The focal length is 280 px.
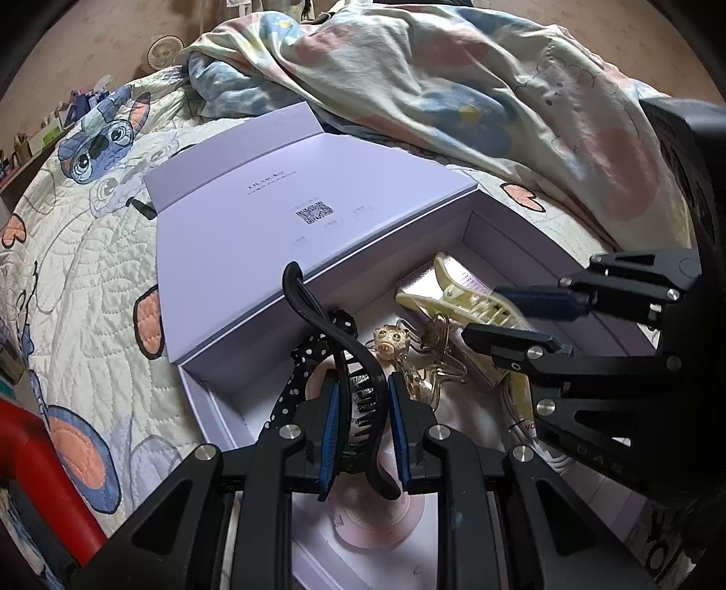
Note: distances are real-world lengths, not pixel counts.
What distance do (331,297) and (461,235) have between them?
0.407 ft

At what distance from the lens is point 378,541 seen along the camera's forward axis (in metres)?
0.103

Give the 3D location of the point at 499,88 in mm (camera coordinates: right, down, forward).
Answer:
(182, -289, 249)

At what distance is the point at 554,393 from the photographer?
83 mm

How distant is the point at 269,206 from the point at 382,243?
0.090 meters

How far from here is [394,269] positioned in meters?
0.179

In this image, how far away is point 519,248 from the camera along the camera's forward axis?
176mm

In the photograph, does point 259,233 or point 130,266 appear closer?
point 259,233

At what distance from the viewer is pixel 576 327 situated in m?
0.159

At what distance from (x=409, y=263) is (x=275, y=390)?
11.9 cm

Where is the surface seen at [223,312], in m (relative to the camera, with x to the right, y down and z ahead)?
(-0.067, 0.003, 0.124)

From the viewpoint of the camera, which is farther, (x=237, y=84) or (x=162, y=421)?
(x=237, y=84)

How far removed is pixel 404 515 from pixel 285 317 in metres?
0.120

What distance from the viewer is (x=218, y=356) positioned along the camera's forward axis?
124mm

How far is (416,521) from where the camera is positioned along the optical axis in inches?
4.31

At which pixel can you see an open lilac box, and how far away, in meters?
(522, 236), 0.169 meters

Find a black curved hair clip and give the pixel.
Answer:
[318,318]

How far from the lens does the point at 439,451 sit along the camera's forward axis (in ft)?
0.234

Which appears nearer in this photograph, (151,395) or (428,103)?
(151,395)
